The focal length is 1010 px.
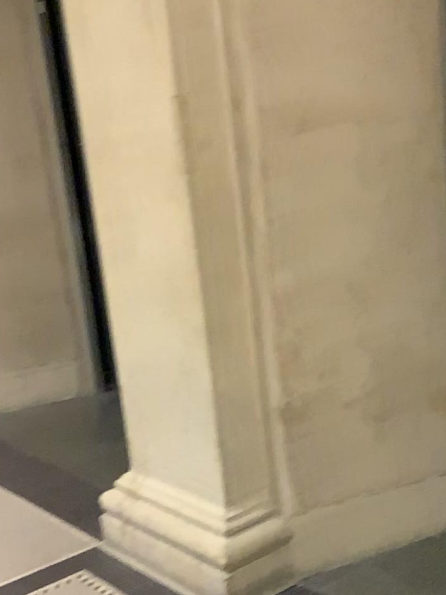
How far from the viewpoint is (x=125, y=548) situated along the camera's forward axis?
11.2 ft

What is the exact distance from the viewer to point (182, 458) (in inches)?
126

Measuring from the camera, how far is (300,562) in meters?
3.09

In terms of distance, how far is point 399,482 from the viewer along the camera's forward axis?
319cm

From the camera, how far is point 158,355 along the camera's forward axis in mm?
3135

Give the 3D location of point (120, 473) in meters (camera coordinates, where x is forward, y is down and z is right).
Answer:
(4.00, 0.69, -0.40)

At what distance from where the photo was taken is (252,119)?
2.85 m

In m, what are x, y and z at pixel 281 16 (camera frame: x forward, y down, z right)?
(2.80, -0.78, 0.16)

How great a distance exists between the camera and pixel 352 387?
3.07 meters

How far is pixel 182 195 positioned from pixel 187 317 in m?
0.37

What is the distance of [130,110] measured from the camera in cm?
301

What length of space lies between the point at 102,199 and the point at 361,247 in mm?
868

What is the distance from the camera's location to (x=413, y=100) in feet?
9.75

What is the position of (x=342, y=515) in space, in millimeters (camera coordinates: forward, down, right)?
(3131, 685, 375)
